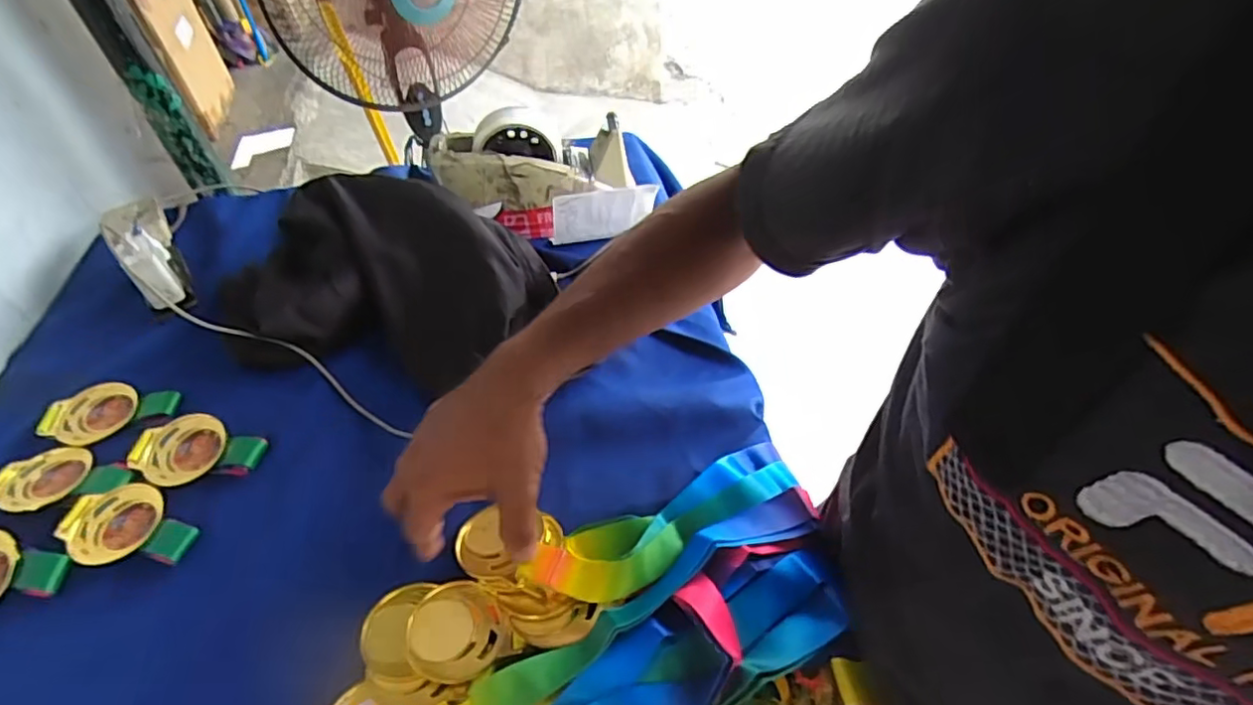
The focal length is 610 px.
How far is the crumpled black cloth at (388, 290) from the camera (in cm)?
58.0
